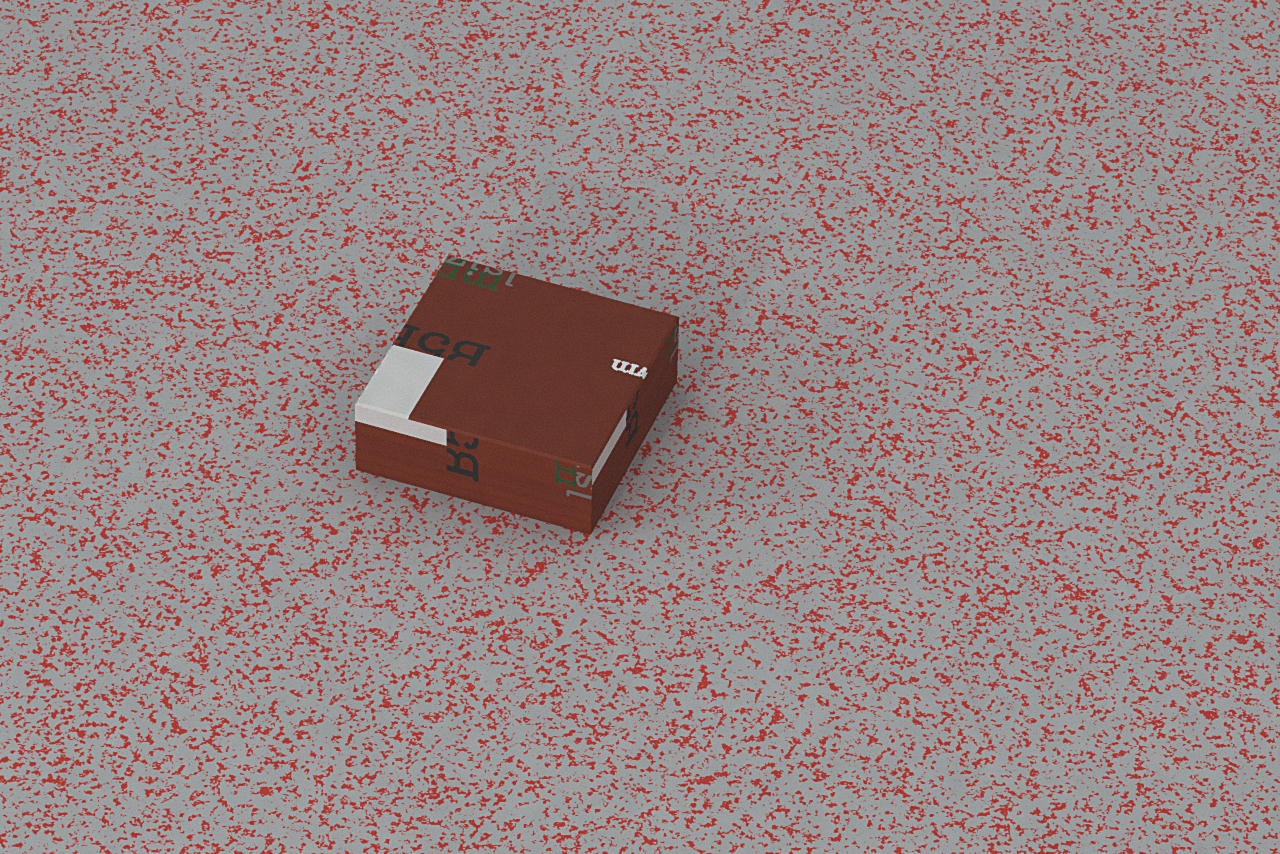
[INFO] the box at (517,394) distance from viewpoint: 5.7 ft
[INFO] range to point (155,441): 5.7 ft
[INFO] point (602,347) depth estimate: 5.7 ft
[INFO] viewer distance to point (285,455): 5.7 ft
